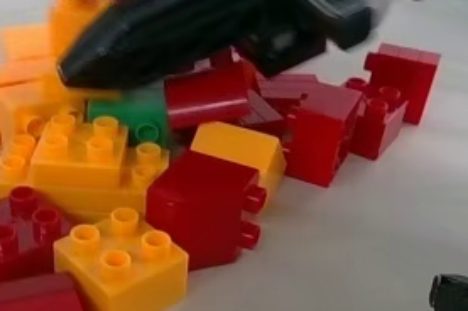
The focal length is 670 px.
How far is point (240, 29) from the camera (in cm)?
23.8
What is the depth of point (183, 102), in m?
0.25
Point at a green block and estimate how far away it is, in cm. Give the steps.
Position in the image: (141, 110)
Edges: (88, 117), (168, 117)
Size in the image = 168 - 88 = 80 px
Real size ~ 3.0 cm
Distance from the camera = focal length * real size / size in the image = 670 * 3.0 / 80 = 25.1 cm
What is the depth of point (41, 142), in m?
0.24
